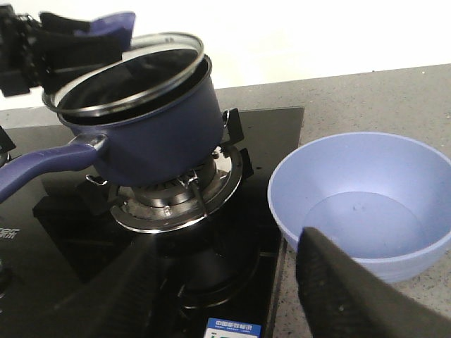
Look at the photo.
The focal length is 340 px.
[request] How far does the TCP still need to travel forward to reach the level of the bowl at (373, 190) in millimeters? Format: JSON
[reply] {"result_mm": 212}
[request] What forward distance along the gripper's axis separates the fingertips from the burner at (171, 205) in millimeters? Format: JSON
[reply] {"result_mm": 260}
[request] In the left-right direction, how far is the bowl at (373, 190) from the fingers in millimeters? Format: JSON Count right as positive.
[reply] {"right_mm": 147}
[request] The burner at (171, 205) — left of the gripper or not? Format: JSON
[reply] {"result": true}
